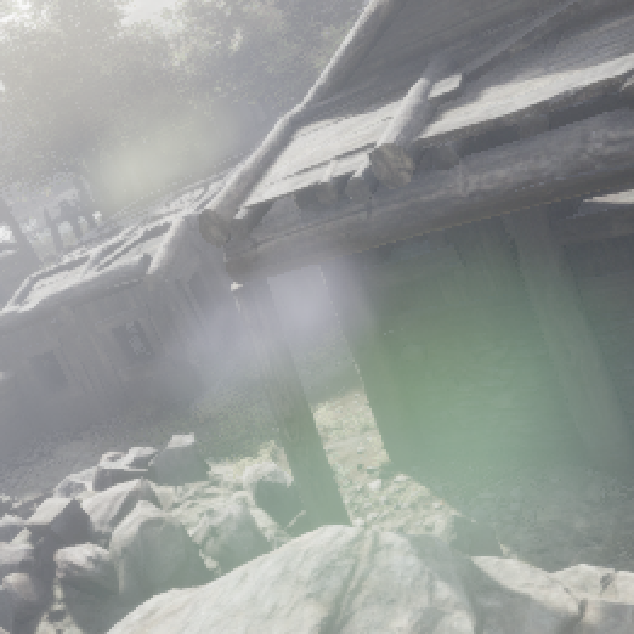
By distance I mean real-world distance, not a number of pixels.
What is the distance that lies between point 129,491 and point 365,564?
14.5 ft

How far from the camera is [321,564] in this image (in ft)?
22.0

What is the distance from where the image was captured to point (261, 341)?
8744 mm

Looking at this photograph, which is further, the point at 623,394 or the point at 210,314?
the point at 210,314

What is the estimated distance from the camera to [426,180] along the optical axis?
7141 mm

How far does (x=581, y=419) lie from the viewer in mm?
9582

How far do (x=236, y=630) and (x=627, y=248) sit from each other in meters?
5.61

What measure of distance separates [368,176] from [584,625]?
3.96 meters

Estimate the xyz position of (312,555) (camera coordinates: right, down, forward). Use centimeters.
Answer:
(-9, 194, 680)

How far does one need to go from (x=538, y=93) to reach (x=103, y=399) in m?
12.4

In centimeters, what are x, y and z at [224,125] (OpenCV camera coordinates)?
(-471, -966, 3771)

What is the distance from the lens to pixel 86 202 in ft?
131

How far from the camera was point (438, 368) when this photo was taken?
10545mm

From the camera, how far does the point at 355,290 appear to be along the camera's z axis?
10.4m

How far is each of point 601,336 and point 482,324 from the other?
1.30m

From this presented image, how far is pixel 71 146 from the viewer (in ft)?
96.0

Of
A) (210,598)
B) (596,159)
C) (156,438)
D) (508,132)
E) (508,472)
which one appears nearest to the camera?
(596,159)

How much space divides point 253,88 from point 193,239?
11120 mm

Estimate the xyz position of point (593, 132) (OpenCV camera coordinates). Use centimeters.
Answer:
(213, -148, 635)

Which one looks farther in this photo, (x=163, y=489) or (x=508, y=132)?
(x=163, y=489)

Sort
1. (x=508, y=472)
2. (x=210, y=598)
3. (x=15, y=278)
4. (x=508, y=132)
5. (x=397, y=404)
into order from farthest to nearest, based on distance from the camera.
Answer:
(x=15, y=278), (x=397, y=404), (x=508, y=472), (x=508, y=132), (x=210, y=598)

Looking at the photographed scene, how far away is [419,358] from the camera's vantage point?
10.5 meters

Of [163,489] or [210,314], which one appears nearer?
[163,489]
